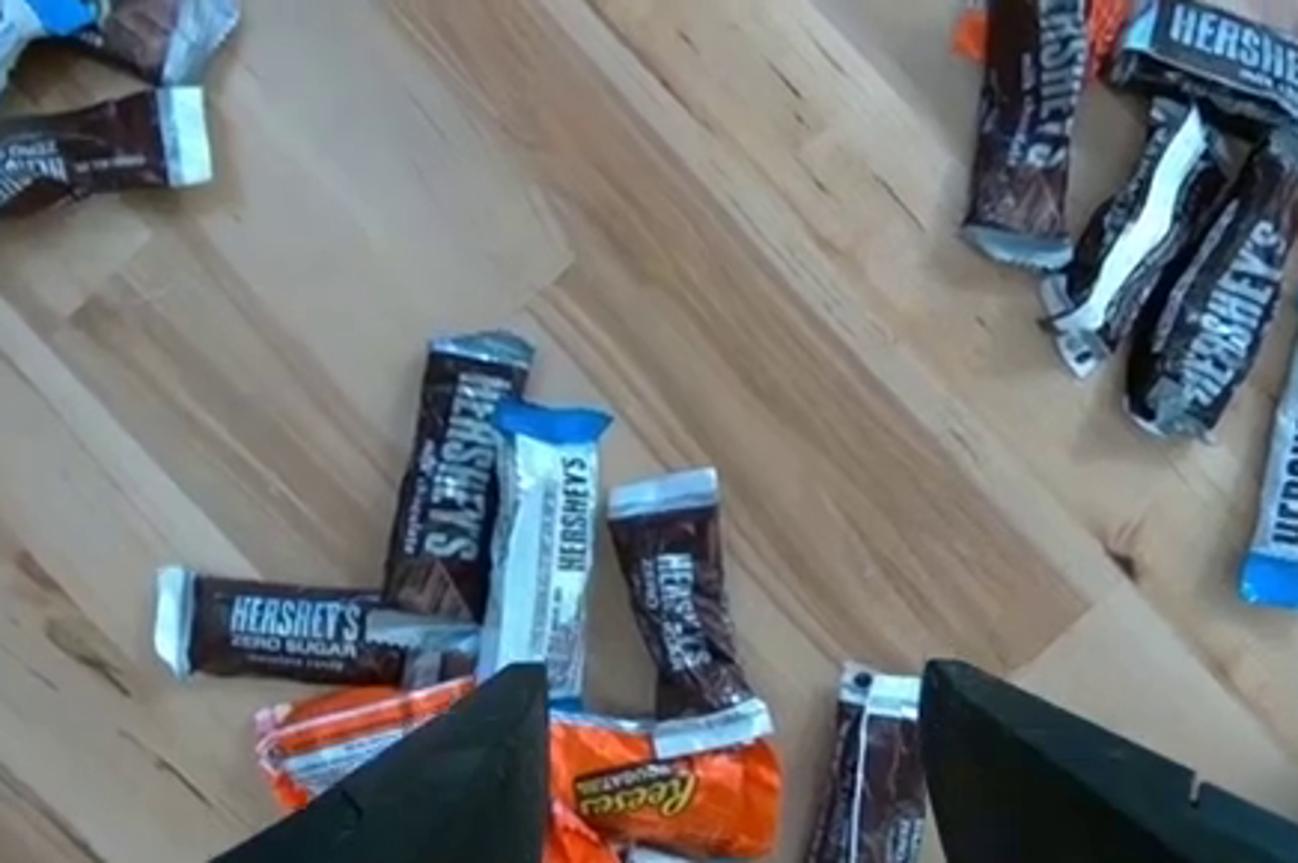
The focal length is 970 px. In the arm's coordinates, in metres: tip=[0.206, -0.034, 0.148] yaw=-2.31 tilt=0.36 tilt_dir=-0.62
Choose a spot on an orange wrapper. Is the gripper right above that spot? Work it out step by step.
Orange wrapper: pixel (689, 804)
Spot straight below the gripper: (724, 609)
Error right in the image ≈ -0.010 m
Error up in the image ≈ -0.053 m
Image right, in the arm's axes = (cos(yaw), sin(yaw)) = (cos(-2.31), sin(-2.31)) = (-0.674, -0.739)
Image up, in the arm's axes = (-sin(yaw), cos(yaw)) = (0.739, -0.674)
Move = error right × image right + error up × image up = -0.010 × (-0.674, -0.739) + (-0.053) × (0.739, -0.674) = (-0.032, 0.043) m
Target = tip + move = (0.206, -0.034) + (-0.032, 0.043) = (0.174, 0.009) m
Length of the move = √((-0.032)² + 0.043²) = 0.054 m
Lined up (within 0.02 m)? 0.054 ≥ 0.02, so no
